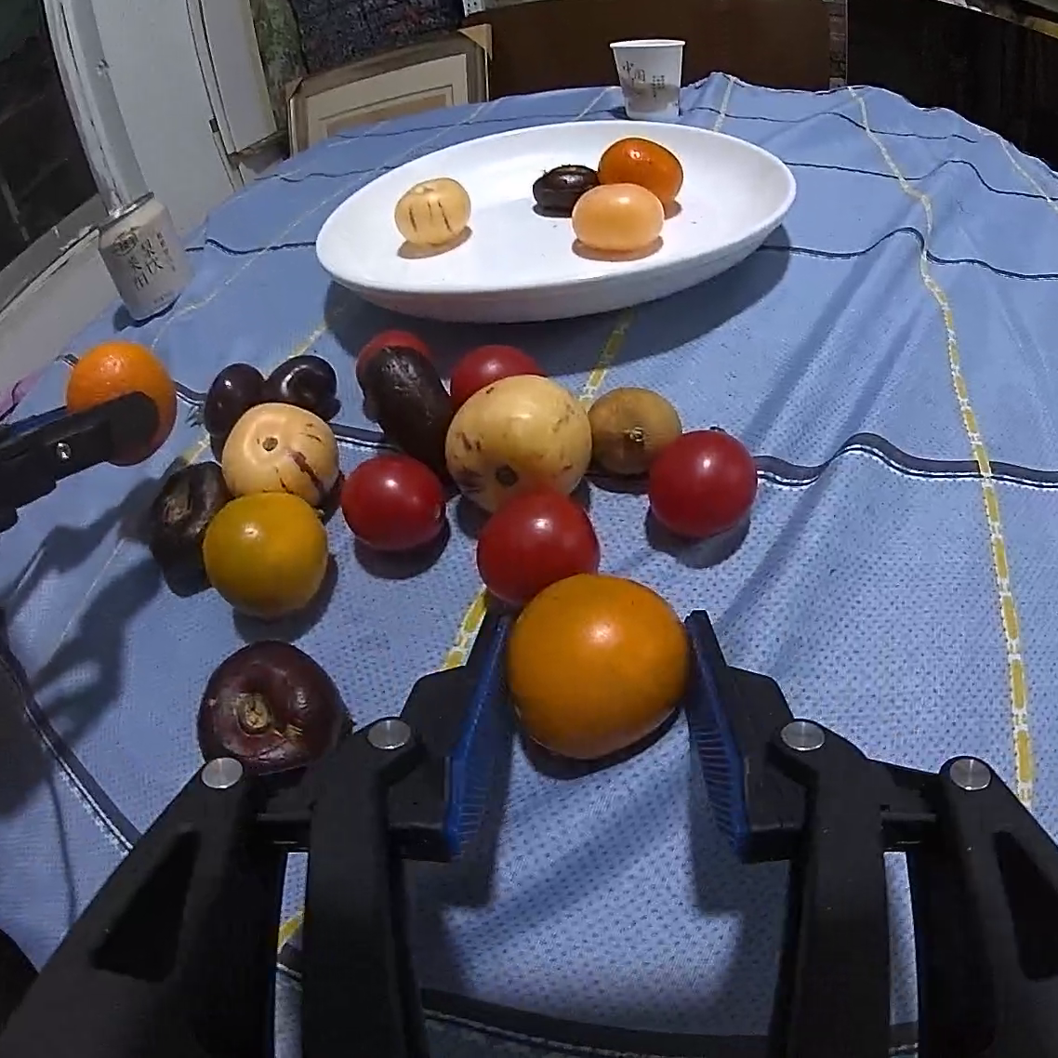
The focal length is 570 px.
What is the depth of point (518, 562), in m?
0.133
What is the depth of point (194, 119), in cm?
99.6
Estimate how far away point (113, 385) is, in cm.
13.8
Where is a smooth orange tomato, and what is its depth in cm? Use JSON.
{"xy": [598, 664], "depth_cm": 10.1}
